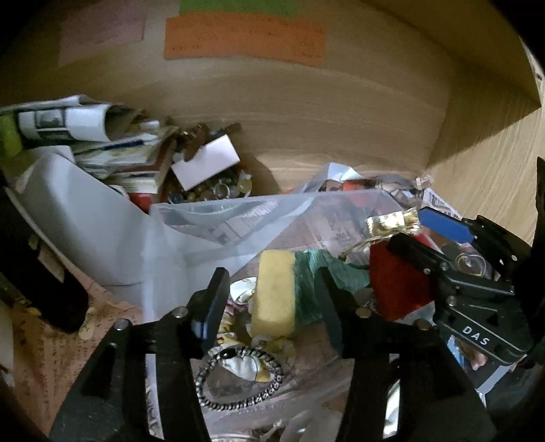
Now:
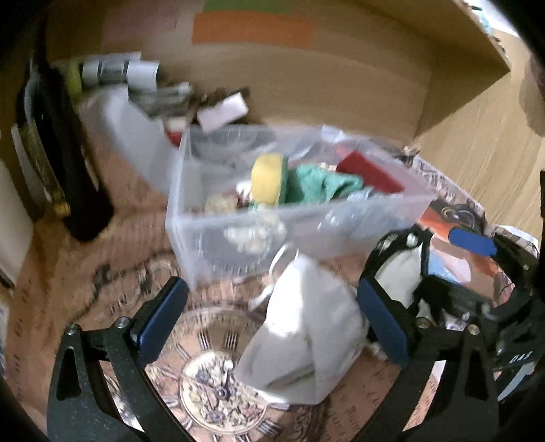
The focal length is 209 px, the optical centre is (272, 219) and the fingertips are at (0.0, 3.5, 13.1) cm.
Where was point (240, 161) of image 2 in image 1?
[231, 232]
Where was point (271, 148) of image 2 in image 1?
[271, 208]
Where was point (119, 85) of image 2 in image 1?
[59, 146]
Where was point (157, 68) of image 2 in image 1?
[105, 113]
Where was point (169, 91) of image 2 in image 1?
[129, 141]
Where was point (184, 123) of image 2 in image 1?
[154, 185]
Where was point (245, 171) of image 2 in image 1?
[238, 246]
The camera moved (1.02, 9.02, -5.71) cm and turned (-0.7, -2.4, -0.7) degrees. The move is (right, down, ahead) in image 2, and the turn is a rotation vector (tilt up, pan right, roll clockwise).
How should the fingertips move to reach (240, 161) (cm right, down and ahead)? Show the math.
Match in image 1: (231, 232)
Lens distortion: small
Corrected for the turn = (231, 232) rotated by (0.7, 2.4, 0.7) degrees = (240, 229)
Shift in y = 229 - 161 = 68 px
Pixels from centre = 229 - 219 = 10 px
Depth = (focal length * move down - pixels from centre * move ahead) / shift = (209 * 9.02 - 10 * (-5.71)) / 68 = (1885.18 - (-57.1)) / 68 = 1942.28 / 68 = 28.6 cm
Right of the camera ≈ -4.5 cm
Down from the camera ≈ -8.2 cm
Offset = (right, down, depth) - fingertips = (-4.5, -8.2, 28.6) - (0.0, 3.5, 13.1) = (-4.5, -11.7, 15.5) cm
Between the fingers? no
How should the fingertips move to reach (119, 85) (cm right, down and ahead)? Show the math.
Match in image 1: (59, 146)
Lens distortion: too large to triangulate
Depth by eye ≈ 15.9 cm
Right of the camera ≈ -18.2 cm
Down from the camera ≈ -16.0 cm
Offset = (right, down, depth) - fingertips = (-18.2, -16.0, 15.9) - (0.0, 3.5, 13.1) = (-18.2, -19.5, 2.8) cm
Between the fingers? no
